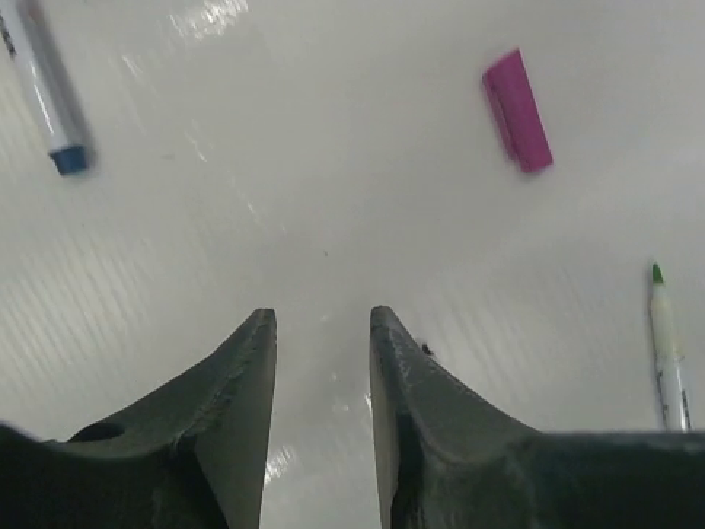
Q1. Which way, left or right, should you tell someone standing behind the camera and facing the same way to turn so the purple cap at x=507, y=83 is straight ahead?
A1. right

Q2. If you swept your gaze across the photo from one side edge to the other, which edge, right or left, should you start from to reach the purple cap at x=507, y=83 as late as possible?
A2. left

